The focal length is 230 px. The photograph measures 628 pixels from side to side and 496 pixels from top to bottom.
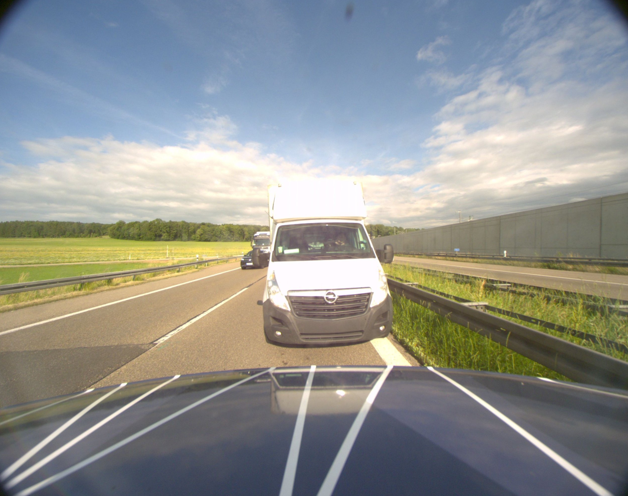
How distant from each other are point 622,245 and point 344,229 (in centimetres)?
2740

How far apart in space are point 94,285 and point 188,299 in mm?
5593

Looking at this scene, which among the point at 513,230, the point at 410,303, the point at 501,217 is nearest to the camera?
the point at 410,303

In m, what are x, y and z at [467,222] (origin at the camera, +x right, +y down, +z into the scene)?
(23.97, -3.99, 35.58)

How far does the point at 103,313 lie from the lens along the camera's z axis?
22.0 ft

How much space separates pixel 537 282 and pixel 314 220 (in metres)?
12.9

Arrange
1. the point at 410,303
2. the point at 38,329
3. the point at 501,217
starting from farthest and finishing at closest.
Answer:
the point at 501,217 → the point at 38,329 → the point at 410,303

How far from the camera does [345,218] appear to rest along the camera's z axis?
14.4 feet

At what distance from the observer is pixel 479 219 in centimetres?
3295

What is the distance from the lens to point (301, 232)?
14.2ft

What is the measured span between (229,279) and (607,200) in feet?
99.9

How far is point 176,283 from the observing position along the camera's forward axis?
12.6 m

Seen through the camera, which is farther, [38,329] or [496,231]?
[496,231]

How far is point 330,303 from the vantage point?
3057 millimetres

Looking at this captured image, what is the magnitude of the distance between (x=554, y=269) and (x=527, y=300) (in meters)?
19.3

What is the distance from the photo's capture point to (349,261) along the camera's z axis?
3636 millimetres

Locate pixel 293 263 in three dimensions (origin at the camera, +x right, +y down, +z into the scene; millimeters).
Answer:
(-313, 237, 3513)

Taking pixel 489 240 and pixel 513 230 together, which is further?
pixel 489 240

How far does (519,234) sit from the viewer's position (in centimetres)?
2681

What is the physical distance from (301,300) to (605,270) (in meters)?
21.8

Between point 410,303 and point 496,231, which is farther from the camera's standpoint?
point 496,231

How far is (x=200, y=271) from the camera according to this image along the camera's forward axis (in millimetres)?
20319

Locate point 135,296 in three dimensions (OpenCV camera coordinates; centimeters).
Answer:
(-730, 199, 926)
